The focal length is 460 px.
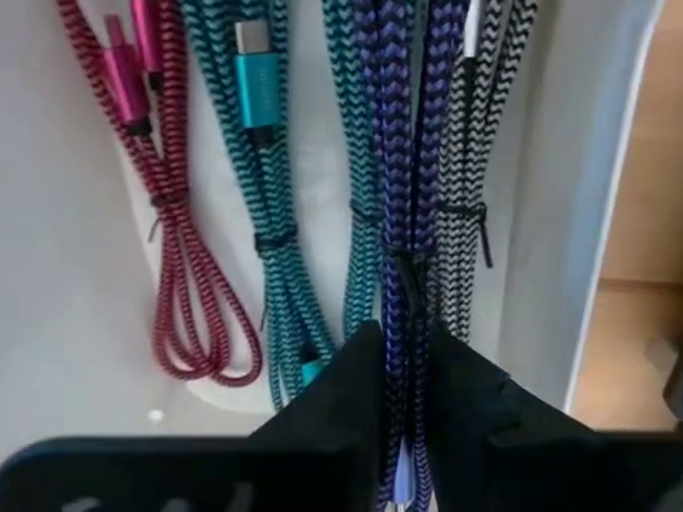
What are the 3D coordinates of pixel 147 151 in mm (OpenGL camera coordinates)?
(-57, 31, -137)

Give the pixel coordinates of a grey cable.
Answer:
(474,214)

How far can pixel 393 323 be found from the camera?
0.275 feet

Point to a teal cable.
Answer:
[279,242]

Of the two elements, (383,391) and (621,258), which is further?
(621,258)

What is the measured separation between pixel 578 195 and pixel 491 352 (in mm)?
72

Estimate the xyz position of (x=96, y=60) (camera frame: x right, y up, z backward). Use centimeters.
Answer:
(-6.6, 5.3, -12.6)

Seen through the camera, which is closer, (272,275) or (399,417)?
(399,417)

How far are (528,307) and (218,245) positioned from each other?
10.4 centimetres

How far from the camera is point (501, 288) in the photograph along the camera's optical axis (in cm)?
15.1

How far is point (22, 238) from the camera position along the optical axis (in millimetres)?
117

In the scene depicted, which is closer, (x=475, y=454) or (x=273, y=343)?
(x=475, y=454)

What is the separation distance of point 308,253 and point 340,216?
0.017 metres

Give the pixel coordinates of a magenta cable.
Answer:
(181, 269)

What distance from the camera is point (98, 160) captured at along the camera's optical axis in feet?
0.464

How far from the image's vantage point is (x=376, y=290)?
0.140 m

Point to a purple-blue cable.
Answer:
(403, 171)

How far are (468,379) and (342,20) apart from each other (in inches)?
3.46

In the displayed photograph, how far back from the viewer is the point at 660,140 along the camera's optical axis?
0.420 ft

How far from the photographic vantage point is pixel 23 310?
0.387 ft

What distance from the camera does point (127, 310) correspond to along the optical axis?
157mm
